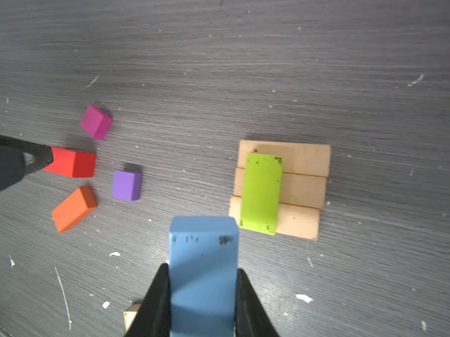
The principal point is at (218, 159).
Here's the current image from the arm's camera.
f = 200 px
Q1. Please state where the wood block tower is relative to the camera as three numbers (x, y, z) in centimeters, using axes x right, y forward, z up.
A1. (7.1, 16.8, -2.0)

